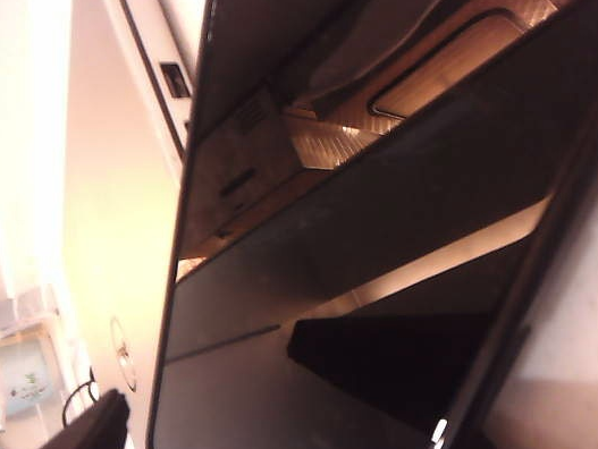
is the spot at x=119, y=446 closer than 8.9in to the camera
Yes.
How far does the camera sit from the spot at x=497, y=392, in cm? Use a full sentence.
The spot at x=497, y=392 is at a depth of 8.2cm.
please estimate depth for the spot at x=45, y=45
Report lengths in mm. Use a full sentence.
The spot at x=45, y=45 lies at roughly 324mm from the camera.
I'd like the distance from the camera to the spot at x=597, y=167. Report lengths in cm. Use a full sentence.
The distance from the camera to the spot at x=597, y=167 is 5.9cm.
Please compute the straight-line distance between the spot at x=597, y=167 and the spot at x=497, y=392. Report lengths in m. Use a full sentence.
The spot at x=597, y=167 and the spot at x=497, y=392 are 0.041m apart.
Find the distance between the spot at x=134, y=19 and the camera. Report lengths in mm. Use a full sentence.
The spot at x=134, y=19 is at a depth of 164mm.
